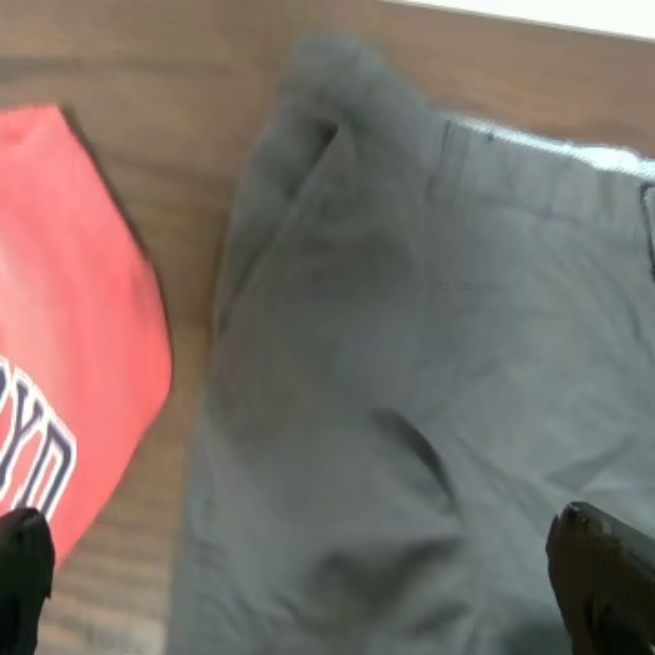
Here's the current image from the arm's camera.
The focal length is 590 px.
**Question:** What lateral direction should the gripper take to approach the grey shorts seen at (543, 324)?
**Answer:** right

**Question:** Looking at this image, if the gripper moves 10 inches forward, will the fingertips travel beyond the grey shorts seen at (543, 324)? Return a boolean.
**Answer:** true

